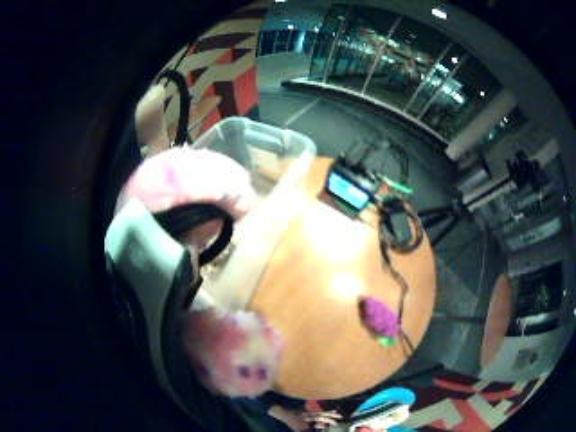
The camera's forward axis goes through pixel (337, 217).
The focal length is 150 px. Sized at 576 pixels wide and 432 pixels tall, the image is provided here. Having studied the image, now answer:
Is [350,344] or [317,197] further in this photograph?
[317,197]

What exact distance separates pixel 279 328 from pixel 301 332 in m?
0.05

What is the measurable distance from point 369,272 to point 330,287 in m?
0.11

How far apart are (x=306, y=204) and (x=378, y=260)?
0.809 ft

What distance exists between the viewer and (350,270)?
1.143 feet

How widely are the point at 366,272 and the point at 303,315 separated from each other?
0.617ft

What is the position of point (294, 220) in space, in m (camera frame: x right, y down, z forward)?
(-0.111, 0.007, 0.369)

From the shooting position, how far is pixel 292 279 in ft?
1.02

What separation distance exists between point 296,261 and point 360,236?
0.590ft

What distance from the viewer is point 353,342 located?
27.3cm

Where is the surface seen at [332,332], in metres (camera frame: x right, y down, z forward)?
(-0.013, 0.269, 0.279)

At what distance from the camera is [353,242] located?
38.1 cm

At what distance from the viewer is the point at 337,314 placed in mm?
300

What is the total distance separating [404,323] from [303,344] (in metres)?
0.28

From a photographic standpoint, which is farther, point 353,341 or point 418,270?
point 418,270

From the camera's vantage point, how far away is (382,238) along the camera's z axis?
1.300 feet

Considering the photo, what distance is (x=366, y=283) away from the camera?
0.34 meters

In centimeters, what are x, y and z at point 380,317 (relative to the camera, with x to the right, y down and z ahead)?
(10.1, 23.4, 28.4)

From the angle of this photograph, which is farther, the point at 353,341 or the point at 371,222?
the point at 371,222

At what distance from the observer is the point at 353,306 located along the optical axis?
31.4cm

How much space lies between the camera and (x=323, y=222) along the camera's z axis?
0.38 metres
